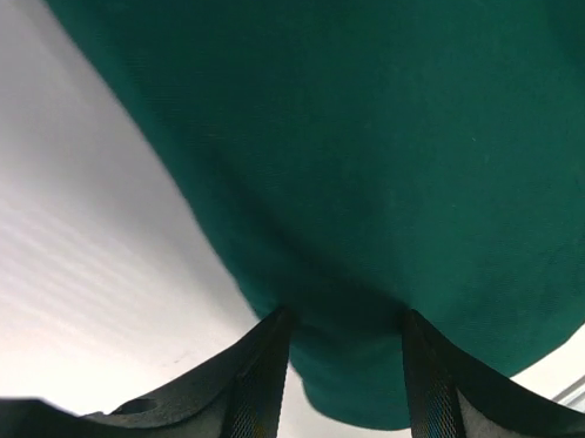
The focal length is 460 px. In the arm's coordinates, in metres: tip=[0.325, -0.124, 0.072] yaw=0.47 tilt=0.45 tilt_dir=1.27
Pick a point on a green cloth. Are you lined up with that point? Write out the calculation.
Green cloth: at (449, 146)
Where the gripper would land: (329, 291)
Offset right in the image: about 0.044 m
Offset up in the image: about 0.048 m
Image right, in the arm's axes = (cos(yaw), sin(yaw)) = (cos(0.47), sin(0.47)) = (0.892, 0.453)
Image up, in the arm's axes = (-sin(yaw), cos(yaw)) = (-0.453, 0.892)
Move = offset right * image right + offset up * image up = 0.044 * (0.892, 0.453) + 0.048 * (-0.453, 0.892) = (0.018, 0.063) m
Target = tip + move = (0.325, -0.124) + (0.018, 0.063) = (0.343, -0.061) m
Length of the move = sqrt(0.018^2 + 0.063^2) = 0.066 m
Lined up (within 0.02 m)? 0.066 >= 0.02, so no
